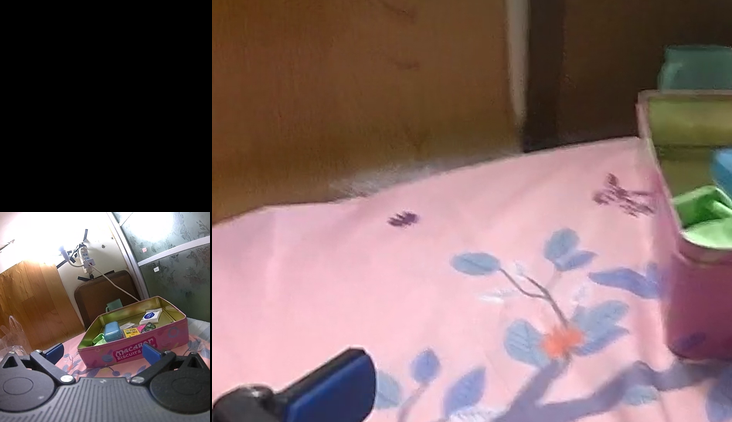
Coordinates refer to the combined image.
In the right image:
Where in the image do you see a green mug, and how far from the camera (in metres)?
[699,68], 0.570 metres

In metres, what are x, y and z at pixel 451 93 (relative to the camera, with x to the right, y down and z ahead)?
(-0.023, -0.119, 0.578)

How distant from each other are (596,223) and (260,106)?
13.19 inches

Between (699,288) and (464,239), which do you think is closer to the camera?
(699,288)

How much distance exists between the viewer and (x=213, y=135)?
1.715 ft

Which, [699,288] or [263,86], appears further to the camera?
[263,86]

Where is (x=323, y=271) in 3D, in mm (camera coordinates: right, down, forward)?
(-111, 44, 417)

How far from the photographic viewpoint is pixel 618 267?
36.8 centimetres

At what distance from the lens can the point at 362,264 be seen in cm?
42.4

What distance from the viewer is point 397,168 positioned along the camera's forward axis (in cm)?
59.6

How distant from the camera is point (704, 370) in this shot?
0.898 feet

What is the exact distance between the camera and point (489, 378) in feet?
0.963

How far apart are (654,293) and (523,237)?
119mm

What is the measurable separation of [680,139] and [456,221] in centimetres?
23.8

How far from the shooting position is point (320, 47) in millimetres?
520

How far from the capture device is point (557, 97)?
0.604 meters

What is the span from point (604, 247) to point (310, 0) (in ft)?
1.134

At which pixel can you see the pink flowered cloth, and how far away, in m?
(394, 307), 0.367 m

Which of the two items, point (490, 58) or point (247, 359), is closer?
point (247, 359)
